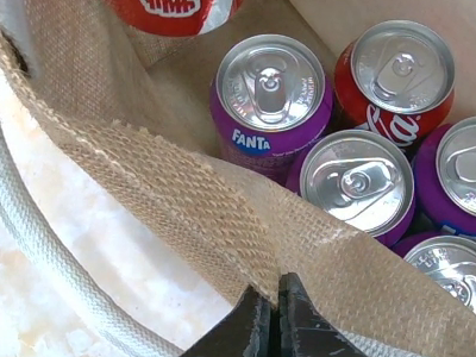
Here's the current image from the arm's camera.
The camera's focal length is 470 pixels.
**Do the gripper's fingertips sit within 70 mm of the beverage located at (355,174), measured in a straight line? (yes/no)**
no

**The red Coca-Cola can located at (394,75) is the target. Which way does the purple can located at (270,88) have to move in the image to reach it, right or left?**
right

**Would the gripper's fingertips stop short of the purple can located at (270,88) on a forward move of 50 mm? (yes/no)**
yes

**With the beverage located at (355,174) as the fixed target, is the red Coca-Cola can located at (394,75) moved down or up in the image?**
down

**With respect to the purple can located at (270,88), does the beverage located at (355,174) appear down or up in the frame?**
down

